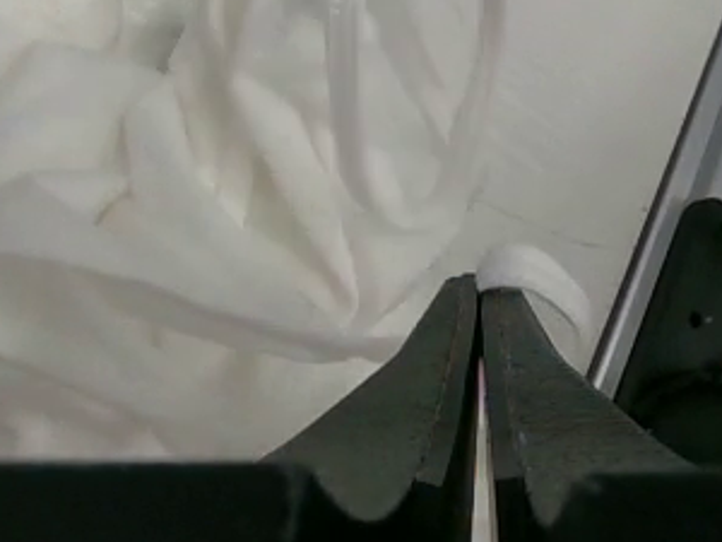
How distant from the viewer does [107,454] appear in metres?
0.256

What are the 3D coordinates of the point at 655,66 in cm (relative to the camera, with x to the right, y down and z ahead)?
(11.7, -8.1, 36.1)

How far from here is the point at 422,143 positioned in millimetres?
250

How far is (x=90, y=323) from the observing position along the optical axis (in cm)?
21.7

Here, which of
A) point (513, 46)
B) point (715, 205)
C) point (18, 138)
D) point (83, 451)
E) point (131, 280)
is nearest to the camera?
point (131, 280)

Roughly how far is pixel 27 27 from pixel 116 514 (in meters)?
0.246

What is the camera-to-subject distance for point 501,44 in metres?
0.322

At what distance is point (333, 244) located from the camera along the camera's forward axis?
0.748 ft

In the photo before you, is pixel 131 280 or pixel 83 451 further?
pixel 83 451

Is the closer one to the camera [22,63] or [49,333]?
[49,333]

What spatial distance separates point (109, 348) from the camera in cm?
21.8

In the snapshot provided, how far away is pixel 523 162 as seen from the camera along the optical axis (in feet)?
1.083

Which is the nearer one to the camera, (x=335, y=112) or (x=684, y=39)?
(x=335, y=112)

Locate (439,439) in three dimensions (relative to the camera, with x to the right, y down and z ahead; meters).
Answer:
(0.007, 0.015, 0.086)

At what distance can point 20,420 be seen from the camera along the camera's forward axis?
0.803 ft

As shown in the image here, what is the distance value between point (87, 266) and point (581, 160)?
198 mm

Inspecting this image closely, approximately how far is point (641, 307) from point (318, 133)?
0.168m

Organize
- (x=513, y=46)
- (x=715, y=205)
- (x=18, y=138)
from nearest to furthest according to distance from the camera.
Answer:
(x=18, y=138), (x=513, y=46), (x=715, y=205)

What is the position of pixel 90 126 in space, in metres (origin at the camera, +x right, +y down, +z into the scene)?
(-0.065, -0.036, 0.238)

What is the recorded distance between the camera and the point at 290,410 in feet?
0.916

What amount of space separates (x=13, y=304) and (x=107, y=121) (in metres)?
0.052

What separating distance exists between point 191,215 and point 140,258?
1.8 cm
